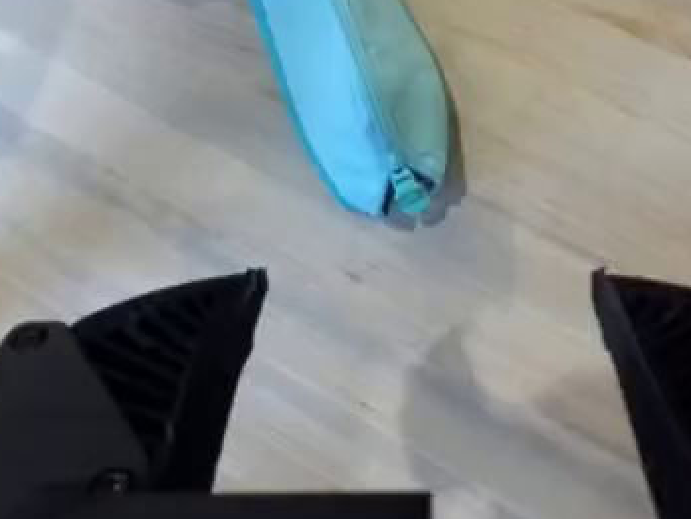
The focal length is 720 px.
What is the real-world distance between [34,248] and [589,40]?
38.3cm

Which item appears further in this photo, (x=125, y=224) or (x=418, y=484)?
(x=125, y=224)

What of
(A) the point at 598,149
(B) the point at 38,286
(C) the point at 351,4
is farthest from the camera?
(B) the point at 38,286

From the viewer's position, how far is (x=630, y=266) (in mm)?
405

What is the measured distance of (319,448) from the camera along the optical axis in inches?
17.27

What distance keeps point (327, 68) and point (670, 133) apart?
0.669ft

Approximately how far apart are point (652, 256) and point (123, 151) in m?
0.344

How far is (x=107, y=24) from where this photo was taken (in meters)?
0.513

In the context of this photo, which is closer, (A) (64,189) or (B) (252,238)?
(B) (252,238)

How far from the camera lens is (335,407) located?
439mm

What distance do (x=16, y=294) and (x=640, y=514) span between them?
0.409 m

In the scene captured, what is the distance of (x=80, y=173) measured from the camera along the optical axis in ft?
1.651

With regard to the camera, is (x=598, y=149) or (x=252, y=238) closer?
(x=598, y=149)

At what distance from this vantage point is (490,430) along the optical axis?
415 mm

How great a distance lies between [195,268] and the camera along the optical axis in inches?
18.64

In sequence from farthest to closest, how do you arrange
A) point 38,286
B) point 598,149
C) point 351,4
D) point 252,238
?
point 38,286 > point 252,238 > point 598,149 > point 351,4

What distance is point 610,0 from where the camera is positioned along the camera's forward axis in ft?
1.401

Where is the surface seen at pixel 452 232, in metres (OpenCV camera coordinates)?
(0.065, -0.016, 0.434)

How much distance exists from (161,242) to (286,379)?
12.2cm

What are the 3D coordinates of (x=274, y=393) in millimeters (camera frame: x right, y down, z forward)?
(-42, 81, 450)

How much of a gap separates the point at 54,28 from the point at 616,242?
40.7 centimetres

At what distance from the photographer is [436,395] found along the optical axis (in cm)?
42.5

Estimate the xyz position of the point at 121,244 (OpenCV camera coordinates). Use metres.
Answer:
(-0.144, -0.010, 0.488)
